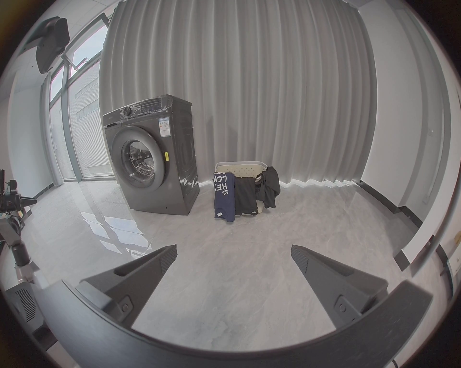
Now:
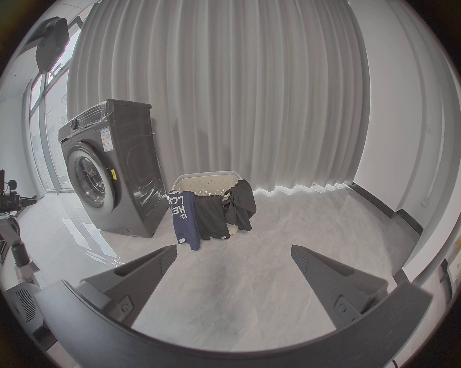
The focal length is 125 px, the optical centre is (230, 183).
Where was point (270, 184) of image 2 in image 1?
[287, 177]
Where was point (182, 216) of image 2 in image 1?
[224, 192]
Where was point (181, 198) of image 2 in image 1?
[225, 177]
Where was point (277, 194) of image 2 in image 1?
[293, 186]
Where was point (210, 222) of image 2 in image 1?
[245, 198]
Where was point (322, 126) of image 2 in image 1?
[333, 129]
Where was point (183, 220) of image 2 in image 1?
[224, 196]
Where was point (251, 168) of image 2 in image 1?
[271, 162]
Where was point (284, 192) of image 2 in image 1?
[298, 185]
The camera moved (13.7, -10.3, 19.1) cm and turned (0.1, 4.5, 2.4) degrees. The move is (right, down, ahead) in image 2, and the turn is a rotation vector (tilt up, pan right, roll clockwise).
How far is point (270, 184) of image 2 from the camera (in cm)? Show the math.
Match in image 1: (287, 177)
Lens distortion: small
Without the rotation = (287, 177) rotated by (-0.1, -4.5, -2.4) degrees = (275, 175)
Shift in y = 175 - 184 = -9 px, too small to triangulate
Estimated depth ≈ 121.1 cm
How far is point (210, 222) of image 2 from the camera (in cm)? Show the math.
Match in image 1: (245, 198)
Lens distortion: small
Without the rotation = (245, 198) rotated by (-0.1, -4.5, -2.4) degrees = (236, 198)
Shift in x = 236 - 210 = 26 px
Pixels from centre = 236 - 230 = 6 px
Depth = (focal length * move right - pixels from centre * move ahead) / shift = (125 * 13.7 - 6 * 19.1) / 26 = (1712.5 - 114.6) / 26 = 1597.9 / 26 = 61.5 cm
